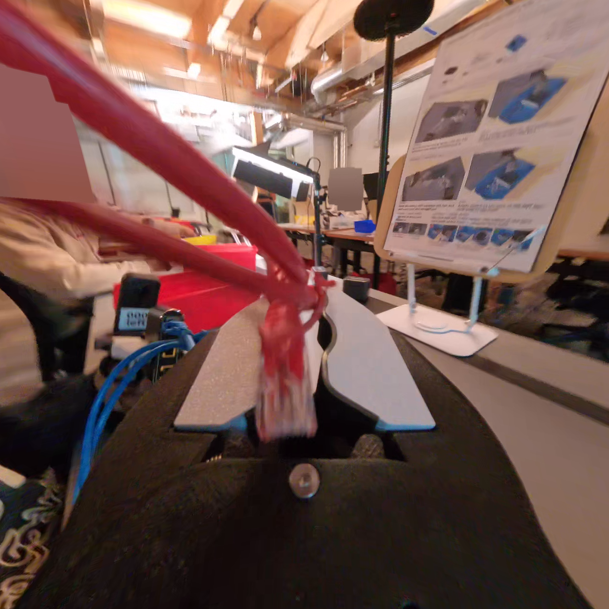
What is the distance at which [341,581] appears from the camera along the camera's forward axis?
0.039 metres

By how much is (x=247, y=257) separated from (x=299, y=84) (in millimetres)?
5560

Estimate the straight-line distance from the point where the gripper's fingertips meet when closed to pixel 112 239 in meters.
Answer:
0.094

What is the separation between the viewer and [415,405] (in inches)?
2.71

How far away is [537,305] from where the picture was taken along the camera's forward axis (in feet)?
7.799

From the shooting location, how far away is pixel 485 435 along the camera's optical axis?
2.44 inches

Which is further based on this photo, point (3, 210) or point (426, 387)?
point (3, 210)

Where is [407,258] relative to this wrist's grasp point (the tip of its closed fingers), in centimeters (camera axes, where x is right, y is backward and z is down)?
(22.8, -41.8, -9.3)

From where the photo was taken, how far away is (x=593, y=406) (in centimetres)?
36.4

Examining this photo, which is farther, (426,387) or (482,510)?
(426,387)

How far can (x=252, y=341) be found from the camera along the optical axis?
0.297 ft

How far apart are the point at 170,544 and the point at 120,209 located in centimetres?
608.1

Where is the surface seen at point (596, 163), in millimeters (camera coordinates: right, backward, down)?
(4485, -3930, -2173)

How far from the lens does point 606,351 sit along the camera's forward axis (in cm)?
160.8

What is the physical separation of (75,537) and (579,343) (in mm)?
2574

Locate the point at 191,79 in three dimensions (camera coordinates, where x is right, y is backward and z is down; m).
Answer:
(-1.775, -3.999, -3.518)

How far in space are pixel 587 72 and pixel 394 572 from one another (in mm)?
620

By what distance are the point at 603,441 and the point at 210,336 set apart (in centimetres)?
48.1

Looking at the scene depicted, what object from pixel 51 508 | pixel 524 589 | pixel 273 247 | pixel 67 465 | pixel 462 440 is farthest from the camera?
pixel 67 465

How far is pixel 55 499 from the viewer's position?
0.865ft

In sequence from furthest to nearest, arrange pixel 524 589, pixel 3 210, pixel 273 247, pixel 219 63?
1. pixel 219 63
2. pixel 3 210
3. pixel 273 247
4. pixel 524 589

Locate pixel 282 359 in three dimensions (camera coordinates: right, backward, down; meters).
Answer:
(-0.007, -0.083, 0.018)

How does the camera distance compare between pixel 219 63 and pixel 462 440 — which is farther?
pixel 219 63

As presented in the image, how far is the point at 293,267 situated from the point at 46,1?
5377 millimetres

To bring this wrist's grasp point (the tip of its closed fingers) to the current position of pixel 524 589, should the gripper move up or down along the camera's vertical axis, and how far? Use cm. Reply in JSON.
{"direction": "down", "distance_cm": 5.1}

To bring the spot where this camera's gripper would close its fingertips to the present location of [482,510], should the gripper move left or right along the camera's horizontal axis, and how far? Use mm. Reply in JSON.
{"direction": "right", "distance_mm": 35}

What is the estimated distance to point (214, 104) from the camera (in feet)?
14.139
